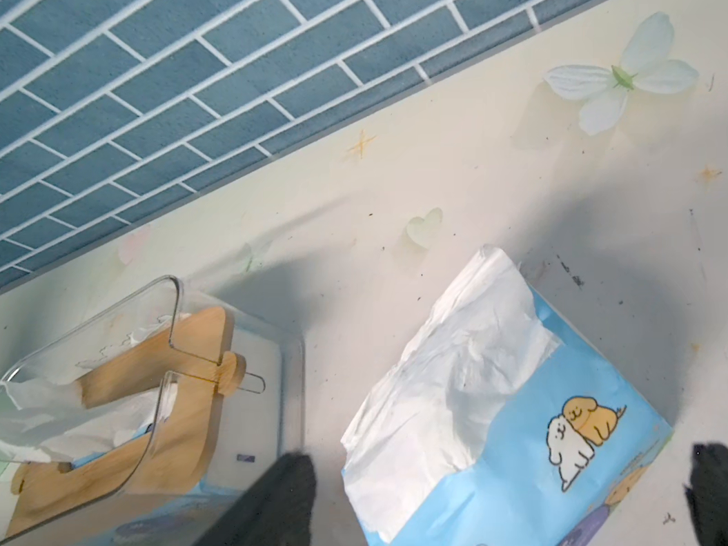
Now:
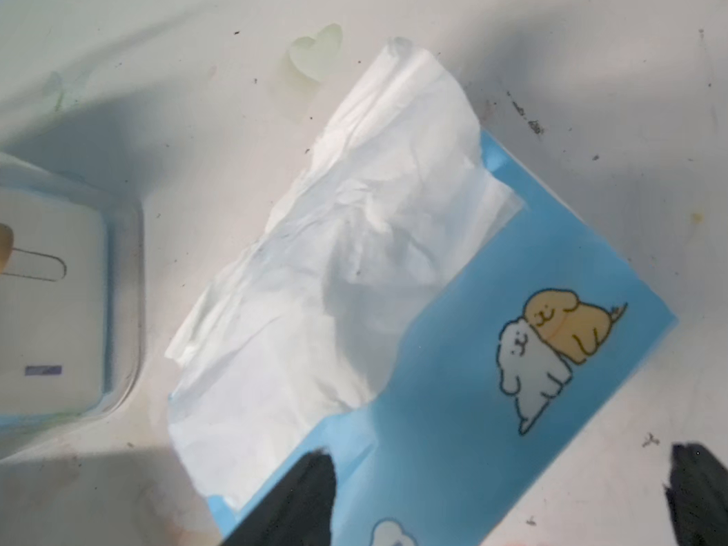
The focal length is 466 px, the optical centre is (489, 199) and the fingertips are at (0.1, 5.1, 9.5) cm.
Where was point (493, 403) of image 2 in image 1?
[545, 469]
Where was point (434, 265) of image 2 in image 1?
[507, 381]
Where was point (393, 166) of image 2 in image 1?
[484, 321]
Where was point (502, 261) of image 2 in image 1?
[548, 378]
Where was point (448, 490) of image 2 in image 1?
[518, 526]
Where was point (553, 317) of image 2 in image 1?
[581, 414]
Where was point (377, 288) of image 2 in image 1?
[475, 395]
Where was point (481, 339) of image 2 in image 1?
[537, 428]
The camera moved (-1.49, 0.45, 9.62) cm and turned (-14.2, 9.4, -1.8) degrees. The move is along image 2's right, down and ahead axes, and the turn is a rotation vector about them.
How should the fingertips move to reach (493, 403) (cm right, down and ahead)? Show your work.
Same point in image 1: (545, 469)
Lens distortion: small, but non-square pixels can throw off triangulation
Estimated depth: about 10.9 cm
Right of the camera: about 0.1 cm
Down from the camera: about 4.4 cm
From the fingertips = (right, down, depth) - fingertips = (0.1, 4.4, 10.9) - (0.1, 5.1, 9.5) = (0.0, -0.7, 1.4) cm
Between the fingers? no
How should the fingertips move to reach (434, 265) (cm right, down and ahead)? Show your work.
Same point in image 1: (507, 381)
Lens distortion: small, but non-square pixels can throw off triangulation
Estimated depth: about 11.0 cm
Right of the camera: about -1.3 cm
Down from the camera: about 1.4 cm
From the fingertips = (right, down, depth) - fingertips = (-1.3, 1.4, 11.0) - (0.1, 5.1, 9.5) = (-1.4, -3.7, 1.5) cm
Between the fingers? no
